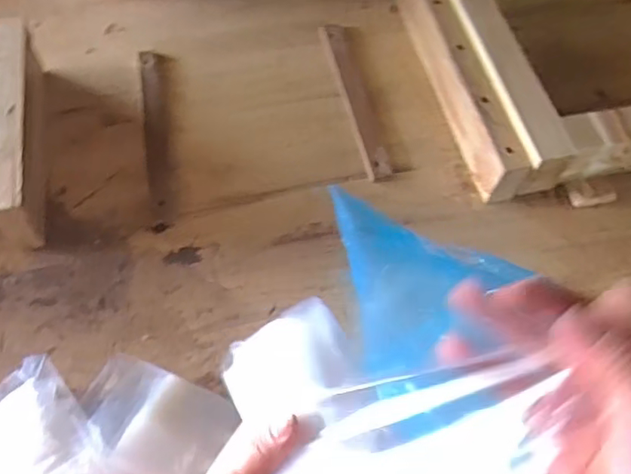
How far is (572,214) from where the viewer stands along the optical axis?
24.27 inches

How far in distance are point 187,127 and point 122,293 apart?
20.9 centimetres

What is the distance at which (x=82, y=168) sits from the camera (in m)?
0.624

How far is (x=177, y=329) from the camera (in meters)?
0.535

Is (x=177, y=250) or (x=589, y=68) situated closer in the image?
(x=177, y=250)

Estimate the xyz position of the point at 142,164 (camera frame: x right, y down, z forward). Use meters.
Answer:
(-0.192, -0.080, 0.621)

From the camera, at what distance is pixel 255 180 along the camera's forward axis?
622mm

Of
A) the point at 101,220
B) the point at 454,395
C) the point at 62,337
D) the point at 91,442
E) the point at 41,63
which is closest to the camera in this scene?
the point at 454,395

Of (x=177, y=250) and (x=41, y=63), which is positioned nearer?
(x=177, y=250)

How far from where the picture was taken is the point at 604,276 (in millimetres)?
584

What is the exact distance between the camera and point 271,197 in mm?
615

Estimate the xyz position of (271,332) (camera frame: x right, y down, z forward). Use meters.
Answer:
(-0.026, 0.058, 0.339)

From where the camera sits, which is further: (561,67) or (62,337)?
(561,67)

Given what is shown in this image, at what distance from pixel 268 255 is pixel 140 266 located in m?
0.129

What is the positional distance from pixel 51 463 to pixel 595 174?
1.937ft

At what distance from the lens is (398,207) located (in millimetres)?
602

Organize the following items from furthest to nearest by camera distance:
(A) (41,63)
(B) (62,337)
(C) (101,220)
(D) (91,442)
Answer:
(A) (41,63), (C) (101,220), (B) (62,337), (D) (91,442)

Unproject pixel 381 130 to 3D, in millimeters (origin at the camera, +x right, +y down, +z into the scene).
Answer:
(76, -123, 654)

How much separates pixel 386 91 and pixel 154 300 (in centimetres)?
36.9

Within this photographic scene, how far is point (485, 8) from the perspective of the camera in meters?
0.657

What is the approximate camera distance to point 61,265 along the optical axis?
56.6 cm

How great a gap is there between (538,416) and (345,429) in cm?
10.3

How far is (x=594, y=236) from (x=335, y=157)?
11.46 inches
